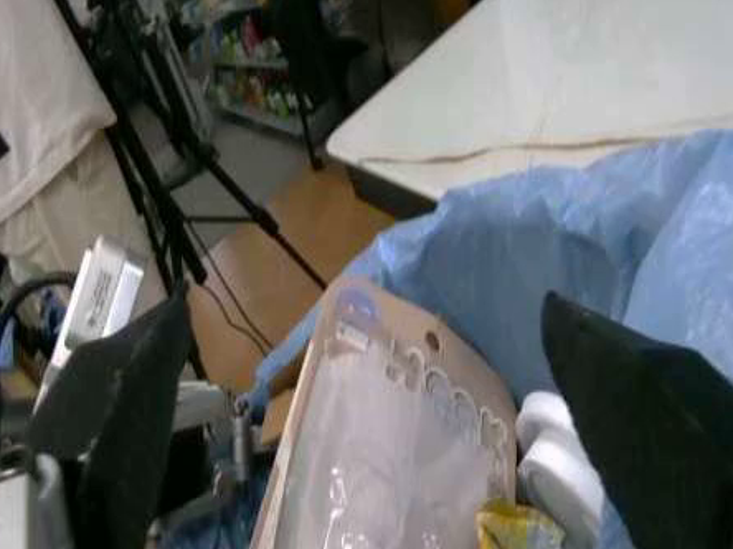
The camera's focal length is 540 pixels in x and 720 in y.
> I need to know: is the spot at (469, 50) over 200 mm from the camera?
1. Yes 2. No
1
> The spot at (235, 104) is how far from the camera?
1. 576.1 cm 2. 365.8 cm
2
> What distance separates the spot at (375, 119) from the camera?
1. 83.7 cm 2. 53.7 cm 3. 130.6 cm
2
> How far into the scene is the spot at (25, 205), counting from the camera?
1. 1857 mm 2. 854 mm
2
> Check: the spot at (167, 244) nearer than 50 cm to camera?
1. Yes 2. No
2
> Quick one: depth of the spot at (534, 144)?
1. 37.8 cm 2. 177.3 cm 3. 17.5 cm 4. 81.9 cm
1
